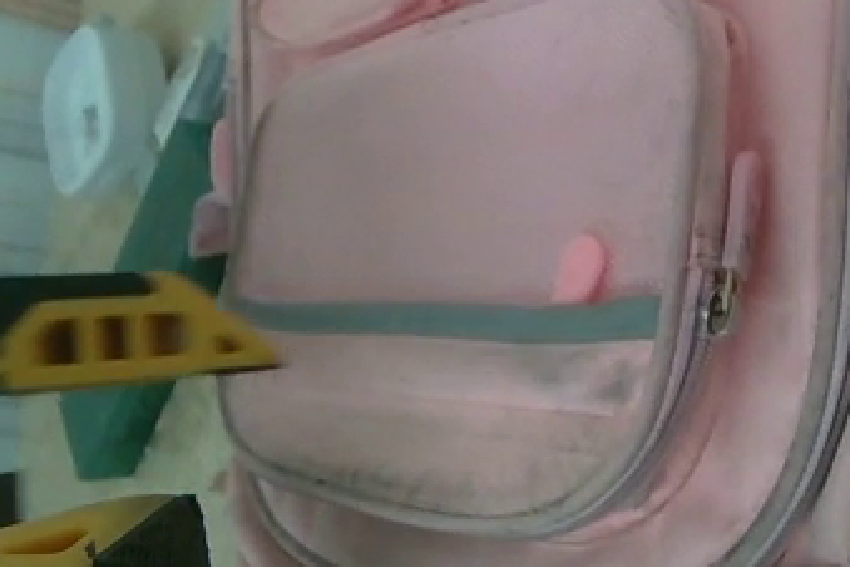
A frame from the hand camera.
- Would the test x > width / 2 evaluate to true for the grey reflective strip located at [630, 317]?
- Yes
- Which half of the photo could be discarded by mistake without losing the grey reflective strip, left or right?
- Left
